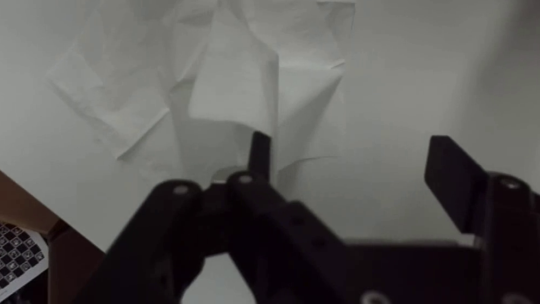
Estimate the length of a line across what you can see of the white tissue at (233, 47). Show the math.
Physical size ≈ 22.7 cm
Opposite edges: (78, 35), (342, 56)
Size in pixels = √((342 - 78)² + (56 - 35)²) = 265 px
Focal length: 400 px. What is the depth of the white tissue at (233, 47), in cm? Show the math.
Depth = focal length × physical size / size in pixels = 400 × 22.7 / 265 = 34.3 cm
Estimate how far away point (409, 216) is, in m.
0.390
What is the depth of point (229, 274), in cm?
44.3
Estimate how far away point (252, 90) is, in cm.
31.1
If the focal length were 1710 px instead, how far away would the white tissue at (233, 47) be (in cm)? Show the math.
Depth = focal length × physical size / size in pixels = 1710 × 22.7 / 265 = 146.5 cm
